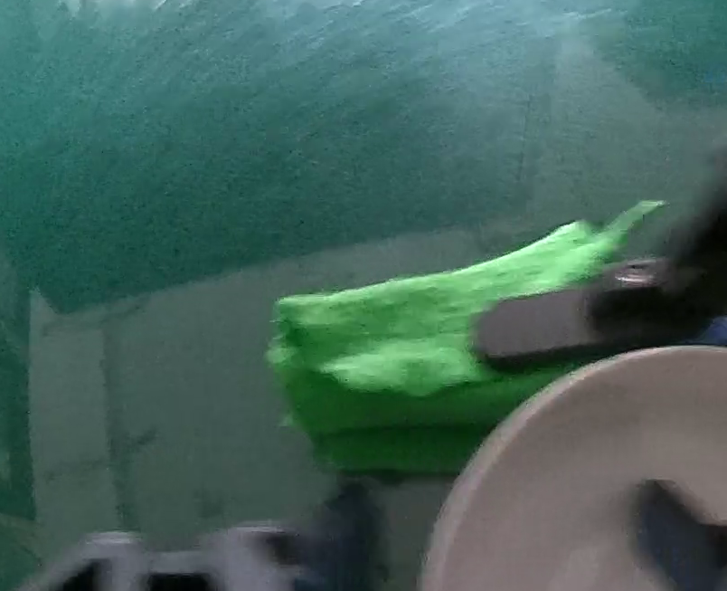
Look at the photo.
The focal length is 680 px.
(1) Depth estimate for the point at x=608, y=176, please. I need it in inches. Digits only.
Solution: 8
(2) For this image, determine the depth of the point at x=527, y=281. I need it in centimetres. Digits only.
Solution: 16
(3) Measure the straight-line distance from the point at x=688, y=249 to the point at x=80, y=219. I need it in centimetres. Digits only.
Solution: 19
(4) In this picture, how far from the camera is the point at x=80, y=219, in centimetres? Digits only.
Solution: 22
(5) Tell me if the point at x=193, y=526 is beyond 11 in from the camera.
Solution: nope
